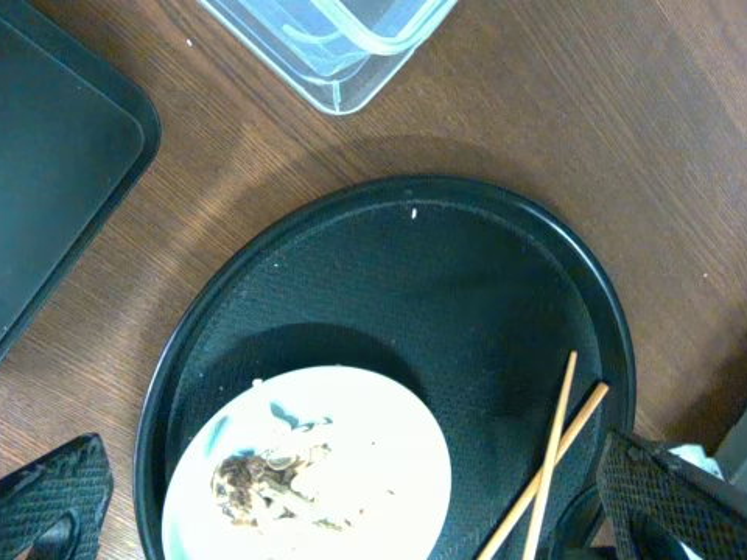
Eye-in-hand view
(1) Report the distance the small black tray at column 422, row 280 lies ahead of the fingertips along the gripper's heading. (Unit: millimeters) Roughly is fine.
Solution: 237 mm
(2) lateral delta fingertips to the small black tray at column 422, row 280
(Unit: millimeters) Roughly is fine.
Solution: 41 mm right
